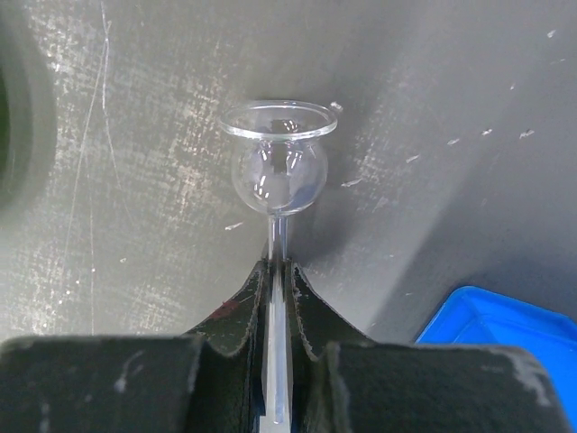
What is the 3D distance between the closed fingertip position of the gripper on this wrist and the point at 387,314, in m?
0.06

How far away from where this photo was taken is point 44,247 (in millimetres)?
152

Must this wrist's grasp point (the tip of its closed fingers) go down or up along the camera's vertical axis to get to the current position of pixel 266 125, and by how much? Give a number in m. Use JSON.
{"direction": "up", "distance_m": 0.052}

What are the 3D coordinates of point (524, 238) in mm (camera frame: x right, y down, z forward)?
(96, 8, 143)

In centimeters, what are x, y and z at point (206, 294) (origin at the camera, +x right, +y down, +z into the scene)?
(-3.7, 3.4, 16.2)

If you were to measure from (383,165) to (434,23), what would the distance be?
0.155 ft

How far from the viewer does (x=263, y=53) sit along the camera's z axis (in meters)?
0.11

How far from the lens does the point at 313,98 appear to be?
0.12 meters

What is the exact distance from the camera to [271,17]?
10.8cm

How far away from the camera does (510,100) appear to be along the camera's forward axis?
4.64 inches

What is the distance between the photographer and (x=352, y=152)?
0.13 m

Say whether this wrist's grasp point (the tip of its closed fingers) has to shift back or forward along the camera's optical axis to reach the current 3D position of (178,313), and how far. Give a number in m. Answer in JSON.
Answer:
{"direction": "forward", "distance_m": 0.019}

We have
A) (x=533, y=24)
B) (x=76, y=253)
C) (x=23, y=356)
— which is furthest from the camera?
(x=76, y=253)

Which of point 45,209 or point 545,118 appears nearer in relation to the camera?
point 545,118

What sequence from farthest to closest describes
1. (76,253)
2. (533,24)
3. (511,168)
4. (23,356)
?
(76,253)
(511,168)
(533,24)
(23,356)

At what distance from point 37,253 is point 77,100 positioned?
0.243 feet

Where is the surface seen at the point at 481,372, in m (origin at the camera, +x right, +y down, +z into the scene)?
(0.018, 0.014, 0.032)

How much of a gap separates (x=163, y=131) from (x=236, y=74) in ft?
0.11

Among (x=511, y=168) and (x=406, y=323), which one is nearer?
(x=511, y=168)

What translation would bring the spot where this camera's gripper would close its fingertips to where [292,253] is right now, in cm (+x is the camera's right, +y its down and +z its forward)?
(0.5, -0.6, 0.1)

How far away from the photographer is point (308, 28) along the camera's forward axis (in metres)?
0.11

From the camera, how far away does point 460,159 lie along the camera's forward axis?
12.8 cm

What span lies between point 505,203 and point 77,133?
6.43 inches

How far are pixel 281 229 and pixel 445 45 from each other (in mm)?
84

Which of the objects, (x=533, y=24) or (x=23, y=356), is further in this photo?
(x=533, y=24)

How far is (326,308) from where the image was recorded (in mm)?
94

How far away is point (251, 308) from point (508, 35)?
113mm
